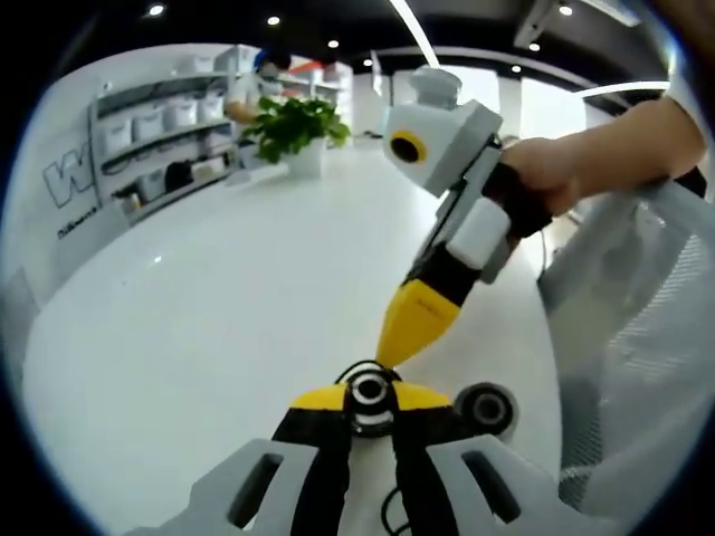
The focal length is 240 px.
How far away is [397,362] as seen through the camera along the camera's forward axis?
0.111 metres

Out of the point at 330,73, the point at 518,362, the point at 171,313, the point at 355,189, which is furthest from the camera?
the point at 330,73

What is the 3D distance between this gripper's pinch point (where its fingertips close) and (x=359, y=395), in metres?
0.009

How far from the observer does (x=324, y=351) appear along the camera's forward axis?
0.168 metres

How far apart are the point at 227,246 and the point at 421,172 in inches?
12.35

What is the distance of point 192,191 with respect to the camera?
1.785m

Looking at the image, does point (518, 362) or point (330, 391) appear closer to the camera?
point (330, 391)

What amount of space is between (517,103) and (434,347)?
5.311 meters

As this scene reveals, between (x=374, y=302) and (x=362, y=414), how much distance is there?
114mm

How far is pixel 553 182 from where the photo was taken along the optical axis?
0.116m

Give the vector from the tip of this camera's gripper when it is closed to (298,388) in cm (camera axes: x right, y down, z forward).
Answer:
(-4.8, 1.7, 2.7)

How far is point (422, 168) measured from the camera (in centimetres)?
14.4

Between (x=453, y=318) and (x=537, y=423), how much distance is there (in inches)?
4.16

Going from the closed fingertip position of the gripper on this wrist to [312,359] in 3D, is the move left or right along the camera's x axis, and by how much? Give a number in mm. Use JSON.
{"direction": "left", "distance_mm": 42}

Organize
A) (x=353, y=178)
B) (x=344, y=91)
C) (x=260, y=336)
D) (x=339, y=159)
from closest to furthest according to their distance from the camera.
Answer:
(x=260, y=336) → (x=353, y=178) → (x=339, y=159) → (x=344, y=91)

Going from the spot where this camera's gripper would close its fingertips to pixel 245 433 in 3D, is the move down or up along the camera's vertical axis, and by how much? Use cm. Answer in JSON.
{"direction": "down", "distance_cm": 4.1}

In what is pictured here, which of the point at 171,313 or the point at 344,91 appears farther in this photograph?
the point at 344,91

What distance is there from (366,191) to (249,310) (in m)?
0.401

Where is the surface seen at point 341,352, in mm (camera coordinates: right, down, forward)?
(-17, 56, 167)

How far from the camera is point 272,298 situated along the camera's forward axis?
0.221 m

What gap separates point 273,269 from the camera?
264 mm

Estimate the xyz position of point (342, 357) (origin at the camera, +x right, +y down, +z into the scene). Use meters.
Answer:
(-0.016, 0.059, 0.163)

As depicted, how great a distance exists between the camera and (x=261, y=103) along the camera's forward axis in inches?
22.21

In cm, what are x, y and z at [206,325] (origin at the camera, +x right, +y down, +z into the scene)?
(-15.3, 4.9, 18.9)

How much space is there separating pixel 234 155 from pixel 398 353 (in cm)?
297.2

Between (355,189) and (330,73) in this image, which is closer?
(355,189)

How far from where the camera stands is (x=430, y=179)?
15.0 cm
